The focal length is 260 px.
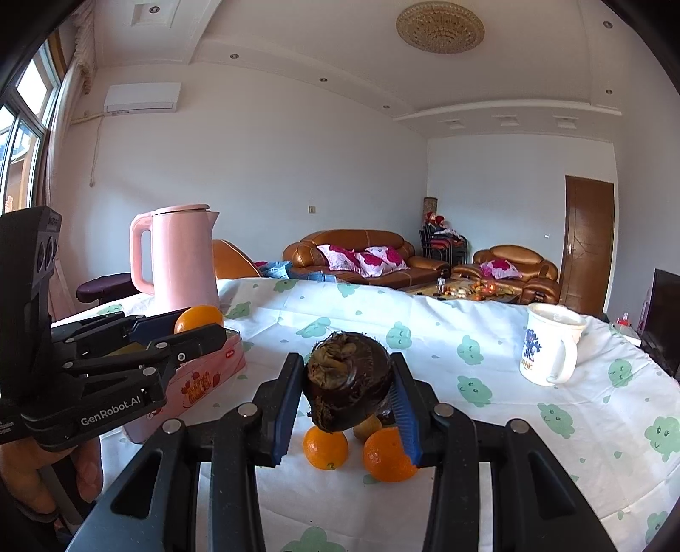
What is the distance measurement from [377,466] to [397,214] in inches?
166.66

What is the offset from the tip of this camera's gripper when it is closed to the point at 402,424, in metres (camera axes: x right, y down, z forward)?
(0.020, 0.011, -0.045)

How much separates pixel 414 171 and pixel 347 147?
1.582 m

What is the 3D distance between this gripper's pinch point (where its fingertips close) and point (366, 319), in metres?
0.337

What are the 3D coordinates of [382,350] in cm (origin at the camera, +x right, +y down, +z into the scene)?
(1.7, 2.5, 10.8)

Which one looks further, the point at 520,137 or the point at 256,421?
the point at 520,137

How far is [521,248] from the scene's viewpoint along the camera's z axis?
314.2cm

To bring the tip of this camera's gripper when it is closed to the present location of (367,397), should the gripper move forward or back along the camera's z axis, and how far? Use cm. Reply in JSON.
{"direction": "back", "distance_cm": 3.3}

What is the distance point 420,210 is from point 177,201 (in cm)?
388.0

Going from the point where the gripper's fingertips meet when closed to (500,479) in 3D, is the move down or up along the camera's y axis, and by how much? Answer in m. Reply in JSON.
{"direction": "down", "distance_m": 0.018}

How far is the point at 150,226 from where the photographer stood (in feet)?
1.309

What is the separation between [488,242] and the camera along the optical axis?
3.770 meters

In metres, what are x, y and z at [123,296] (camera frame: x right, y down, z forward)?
(-1.669, 0.031, 1.466)

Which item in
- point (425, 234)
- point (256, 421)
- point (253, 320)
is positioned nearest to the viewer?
point (256, 421)

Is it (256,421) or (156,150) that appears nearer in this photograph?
(256,421)

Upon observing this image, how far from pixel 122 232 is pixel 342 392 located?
264.8 cm

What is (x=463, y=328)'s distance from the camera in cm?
40.5

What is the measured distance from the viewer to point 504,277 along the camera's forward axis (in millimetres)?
2912

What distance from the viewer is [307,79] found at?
2431 millimetres

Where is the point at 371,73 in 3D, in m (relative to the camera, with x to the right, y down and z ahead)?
(0.348, -2.684, 2.338)

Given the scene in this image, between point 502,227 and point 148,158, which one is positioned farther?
point 502,227

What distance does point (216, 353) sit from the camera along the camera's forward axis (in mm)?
275

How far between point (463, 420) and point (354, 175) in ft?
12.086

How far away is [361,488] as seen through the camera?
159mm

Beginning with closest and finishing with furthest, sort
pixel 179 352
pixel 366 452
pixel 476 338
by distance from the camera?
pixel 179 352 < pixel 366 452 < pixel 476 338

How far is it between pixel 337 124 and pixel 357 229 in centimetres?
150.6

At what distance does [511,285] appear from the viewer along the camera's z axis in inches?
102.69
